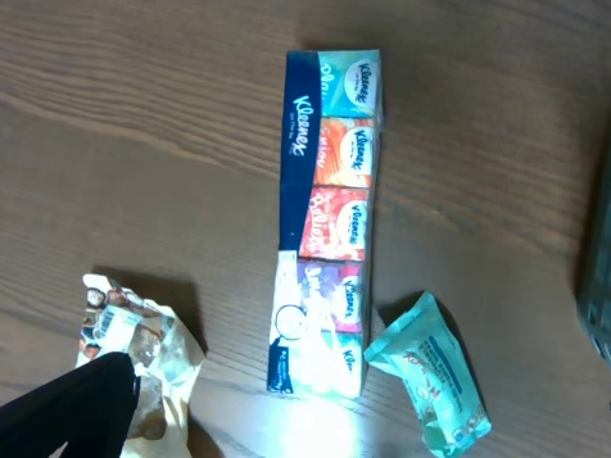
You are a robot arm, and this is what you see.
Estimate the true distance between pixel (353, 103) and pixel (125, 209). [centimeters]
Around 23.7 cm, point to point.
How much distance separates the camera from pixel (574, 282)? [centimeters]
It's about 34.3 cm away.
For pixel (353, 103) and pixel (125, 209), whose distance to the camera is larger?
Pixel (125, 209), it's more distant.
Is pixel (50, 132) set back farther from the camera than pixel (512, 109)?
yes
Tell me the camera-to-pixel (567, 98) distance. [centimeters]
Depth: 34.6 cm.
